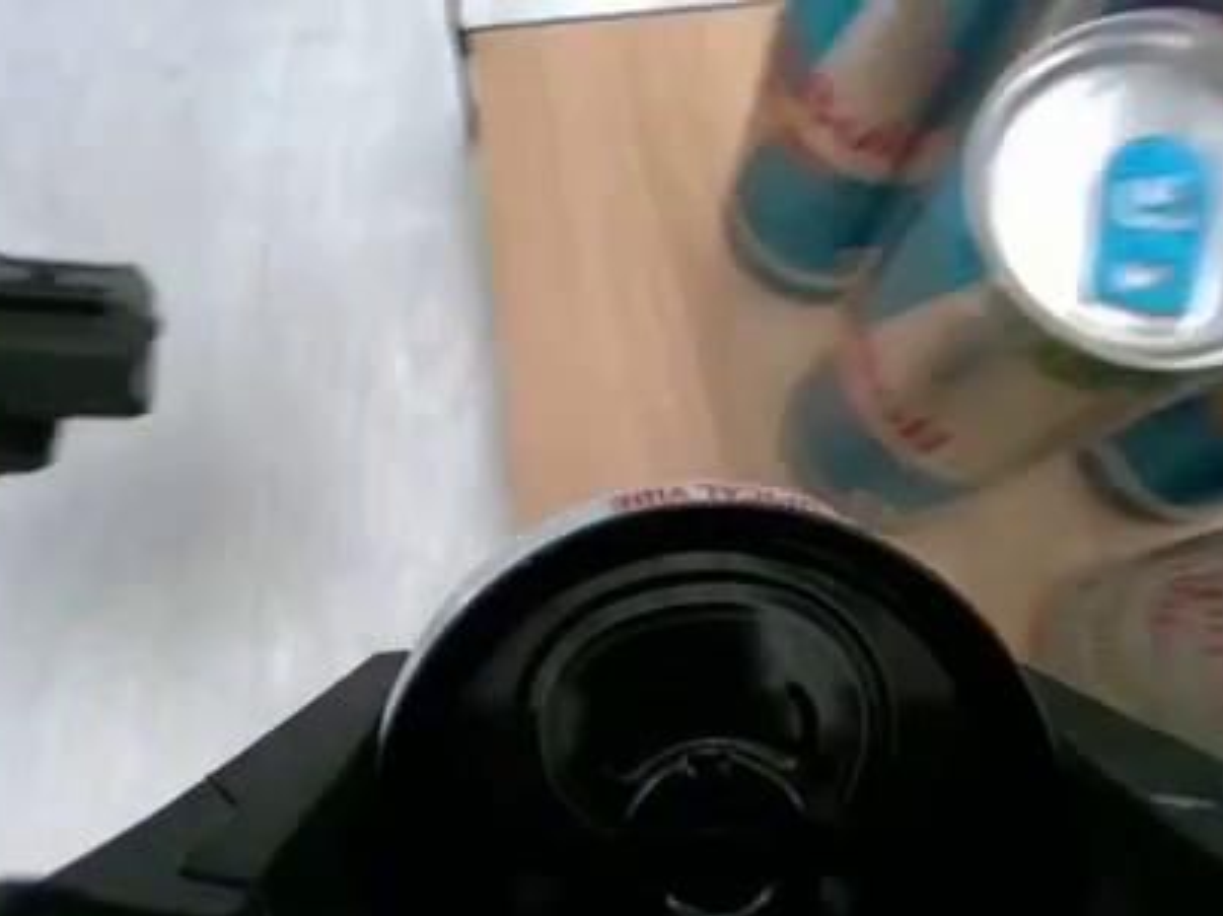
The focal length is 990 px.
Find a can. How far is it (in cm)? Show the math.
Pixel: (713, 789)
Edge pixels: (378, 792), (1060, 792)
Size in pixels = 1060 − 378 = 682 px
Physical size ≈ 5.1 cm
Depth = focal length × physical size ÷ size in pixels = 990 × 5.1 ÷ 682 = 7.4 cm
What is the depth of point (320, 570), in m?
0.308
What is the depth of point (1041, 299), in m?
0.133
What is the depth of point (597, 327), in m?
0.271
